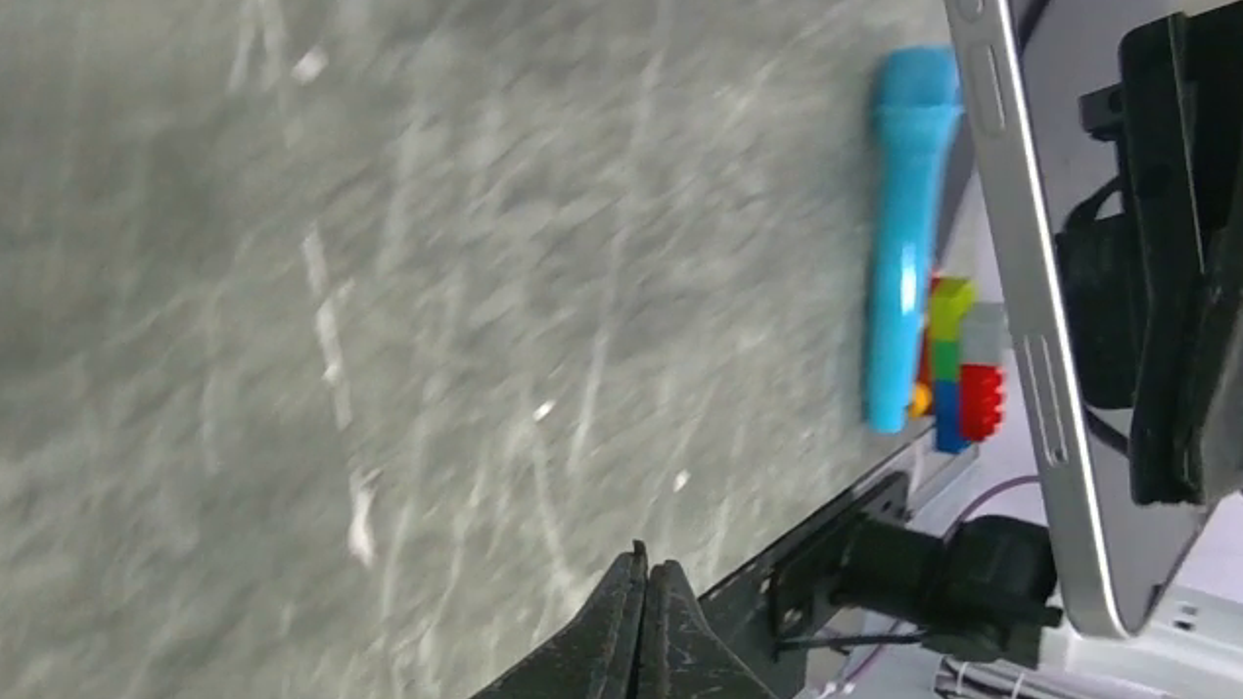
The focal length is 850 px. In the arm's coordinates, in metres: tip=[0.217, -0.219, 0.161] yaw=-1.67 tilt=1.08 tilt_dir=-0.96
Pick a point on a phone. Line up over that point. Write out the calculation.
Phone: at (1124, 545)
Going straight down, the gripper lands at: (218, 447)
Error right in the image ≈ 0.026 m
Error up in the image ≈ 0.014 m (as if seen from straight overhead; perspective puts the point's pixel below the landing spot)
Image right, in the arm's axes = (cos(yaw), sin(yaw)) = (cos(-1.67), sin(-1.67)) = (-0.099, -0.995)
Image up, in the arm's axes = (-sin(yaw), cos(yaw)) = (0.995, -0.099)
Move = error right × image right + error up × image up = 0.026 × (-0.099, -0.995) + 0.014 × (0.995, -0.099) = (0.011, -0.027) m
New position = tip + move = (0.217, -0.219) + (0.011, -0.027) = (0.228, -0.246) m
Length of the move = √(0.011² + (-0.027)²) = 0.029 m
Lined up before the move (within 0.02 m)? 0.029 ≥ 0.02, so no
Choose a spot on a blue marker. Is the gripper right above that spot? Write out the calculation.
Blue marker: at (917, 104)
Going straight down, the gripper lands at: (218, 447)
Error right in the image ≈ 0.386 m
Error up in the image ≈ 0.133 m
Image right, in the arm's axes = (cos(yaw), sin(yaw)) = (cos(-1.67), sin(-1.67)) = (-0.099, -0.995)
Image up, in the arm's axes = (-sin(yaw), cos(yaw)) = (0.995, -0.099)
Move = error right × image right + error up × image up = 0.386 × (-0.099, -0.995) + 0.133 × (0.995, -0.099) = (0.094, -0.397) m
New position = tip + move = (0.217, -0.219) + (0.094, -0.397) = (0.311, -0.616) m
Length of the move = √(0.094² + (-0.397)²) = 0.408 m
Lined up (within 0.02 m)? 0.408 ≥ 0.02, so no
